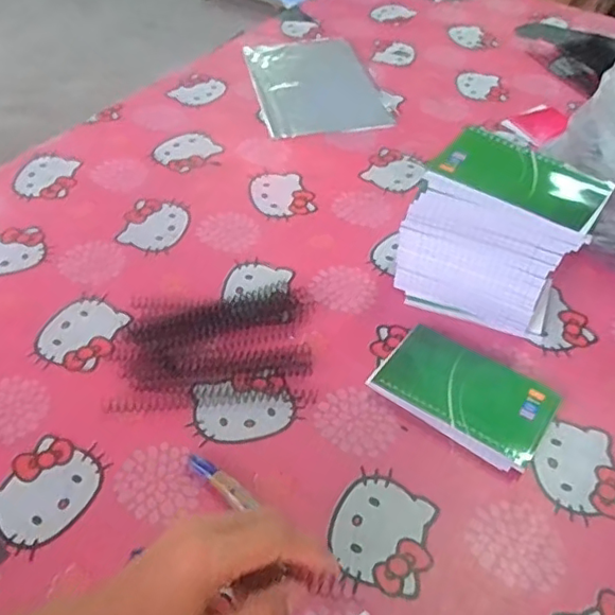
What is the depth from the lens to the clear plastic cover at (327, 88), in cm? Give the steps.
Edge pixels: (243, 48), (394, 123)
Real size parallel to the image plane: about 24.4 cm
Apparent size = sqrt((394 - 243)^2 + (123 - 48)^2) = 169 px
Focal length: about 610 px
Depth = focal length * real size / apparent size = 610 * 24.4 / 169 = 88.1 cm
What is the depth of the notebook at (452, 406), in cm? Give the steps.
Edge pixels: (392, 351), (540, 440)
Real size parallel to the image plane: about 14.5 cm
Apparent size = sqrt((540 - 392)^2 + (440 - 351)^2) = 173 px
Depth = focal length * real size / apparent size = 610 * 14.5 / 173 = 51.1 cm
